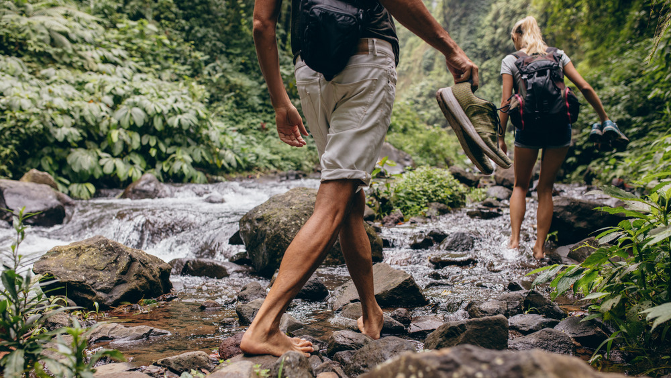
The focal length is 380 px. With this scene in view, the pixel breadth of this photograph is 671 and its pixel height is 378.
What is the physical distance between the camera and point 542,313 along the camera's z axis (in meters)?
2.12

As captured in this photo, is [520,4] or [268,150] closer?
[268,150]

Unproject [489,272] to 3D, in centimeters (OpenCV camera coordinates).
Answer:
(130, 71, 320)

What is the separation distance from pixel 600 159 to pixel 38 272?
9.95 m

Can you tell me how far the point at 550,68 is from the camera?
3227 millimetres

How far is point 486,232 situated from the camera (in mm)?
4613

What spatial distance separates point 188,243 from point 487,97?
26.6 m

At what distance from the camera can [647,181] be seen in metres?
3.49

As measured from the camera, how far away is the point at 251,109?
14883 millimetres

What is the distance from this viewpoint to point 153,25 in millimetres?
12922

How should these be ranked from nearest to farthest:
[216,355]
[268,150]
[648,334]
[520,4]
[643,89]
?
1. [648,334]
2. [216,355]
3. [643,89]
4. [268,150]
5. [520,4]

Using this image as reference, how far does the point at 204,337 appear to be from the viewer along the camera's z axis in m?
2.01

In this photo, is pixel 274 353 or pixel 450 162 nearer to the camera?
pixel 274 353

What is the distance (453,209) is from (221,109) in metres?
8.84

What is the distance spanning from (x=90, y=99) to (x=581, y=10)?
13.1 metres

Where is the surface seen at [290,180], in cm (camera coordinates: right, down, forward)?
(-126, -25, 1069)

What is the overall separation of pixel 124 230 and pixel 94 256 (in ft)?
8.42

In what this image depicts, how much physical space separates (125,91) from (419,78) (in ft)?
116

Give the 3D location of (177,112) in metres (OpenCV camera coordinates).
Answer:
(-3.75, -1.82, 8.97)

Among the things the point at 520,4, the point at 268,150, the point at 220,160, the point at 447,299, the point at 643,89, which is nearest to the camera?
the point at 447,299

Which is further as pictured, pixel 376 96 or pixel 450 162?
pixel 450 162

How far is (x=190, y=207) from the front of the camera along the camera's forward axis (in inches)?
255

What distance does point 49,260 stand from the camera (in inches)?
106
